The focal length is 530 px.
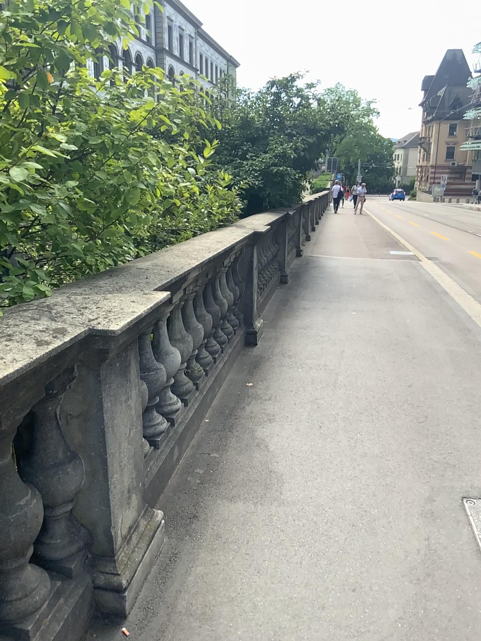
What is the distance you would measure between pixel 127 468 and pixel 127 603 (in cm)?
47

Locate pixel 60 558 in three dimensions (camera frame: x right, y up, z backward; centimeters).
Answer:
(-56, -76, -167)

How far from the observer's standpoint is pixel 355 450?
2.95 m

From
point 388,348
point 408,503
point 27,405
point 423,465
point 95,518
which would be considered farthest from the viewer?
point 388,348

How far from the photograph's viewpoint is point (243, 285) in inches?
183

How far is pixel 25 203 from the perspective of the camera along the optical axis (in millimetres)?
1838

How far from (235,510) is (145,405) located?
2.13ft

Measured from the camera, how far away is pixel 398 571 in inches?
81.1

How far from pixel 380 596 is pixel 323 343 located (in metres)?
2.90

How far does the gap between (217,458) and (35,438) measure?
1358 mm

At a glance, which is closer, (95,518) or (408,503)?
(95,518)

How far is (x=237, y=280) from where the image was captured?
177 inches

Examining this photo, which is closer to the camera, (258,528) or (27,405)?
(27,405)

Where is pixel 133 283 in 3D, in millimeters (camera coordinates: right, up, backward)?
(-395, 113, -1980)

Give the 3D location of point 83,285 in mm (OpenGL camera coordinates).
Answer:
(-558, 100, -1902)

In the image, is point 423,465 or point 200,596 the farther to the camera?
point 423,465

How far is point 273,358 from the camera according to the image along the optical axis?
14.2ft

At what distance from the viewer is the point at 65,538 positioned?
1.69 metres

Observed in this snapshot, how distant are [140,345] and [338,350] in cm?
279

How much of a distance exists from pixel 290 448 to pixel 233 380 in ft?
3.37

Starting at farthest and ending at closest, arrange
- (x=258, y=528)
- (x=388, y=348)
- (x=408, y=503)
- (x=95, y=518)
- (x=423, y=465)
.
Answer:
1. (x=388, y=348)
2. (x=423, y=465)
3. (x=408, y=503)
4. (x=258, y=528)
5. (x=95, y=518)

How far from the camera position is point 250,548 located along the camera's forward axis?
2.15 meters

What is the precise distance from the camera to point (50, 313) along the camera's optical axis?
1512mm
